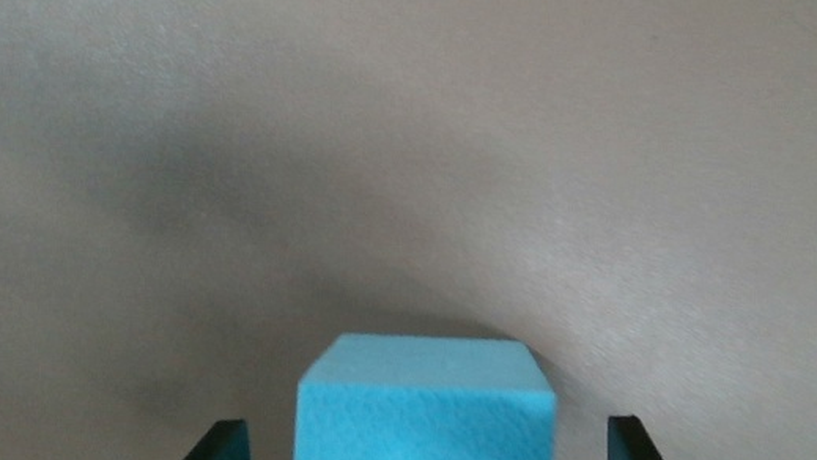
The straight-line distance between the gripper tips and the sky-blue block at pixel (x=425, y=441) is 2.8cm.
